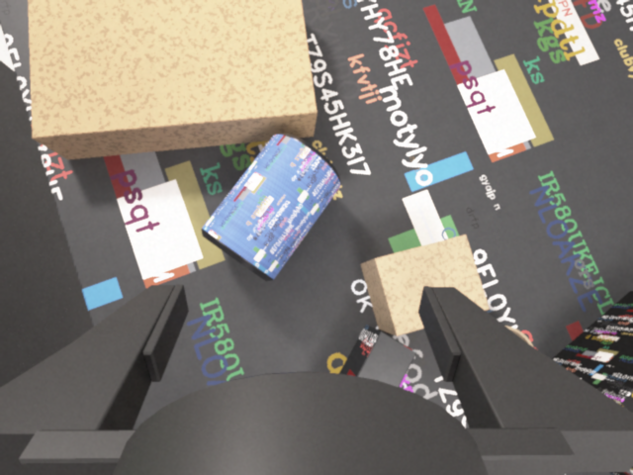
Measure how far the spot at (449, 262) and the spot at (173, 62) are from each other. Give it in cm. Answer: 29.0
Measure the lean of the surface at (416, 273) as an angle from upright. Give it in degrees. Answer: 90
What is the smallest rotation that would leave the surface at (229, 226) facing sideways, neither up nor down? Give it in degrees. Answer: 70
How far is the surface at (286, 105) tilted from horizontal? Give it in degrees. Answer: 0
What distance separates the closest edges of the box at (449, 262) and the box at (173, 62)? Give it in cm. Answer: 13.6
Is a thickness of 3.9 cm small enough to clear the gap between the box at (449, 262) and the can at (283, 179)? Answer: yes
